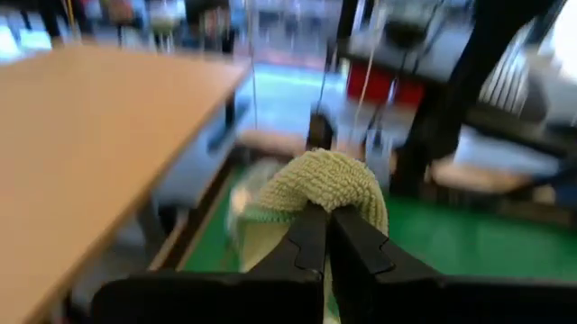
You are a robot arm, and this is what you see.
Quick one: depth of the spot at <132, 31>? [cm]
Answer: around 167.1 centimeters
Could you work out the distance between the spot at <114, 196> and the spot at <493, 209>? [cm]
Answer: around 72.2 centimeters
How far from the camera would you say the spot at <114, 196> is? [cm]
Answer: around 50.8 centimeters
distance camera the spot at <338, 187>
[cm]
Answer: around 9.7 centimeters
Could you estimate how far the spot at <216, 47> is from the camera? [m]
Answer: around 1.676 meters
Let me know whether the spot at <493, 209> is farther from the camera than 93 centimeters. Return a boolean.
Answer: false
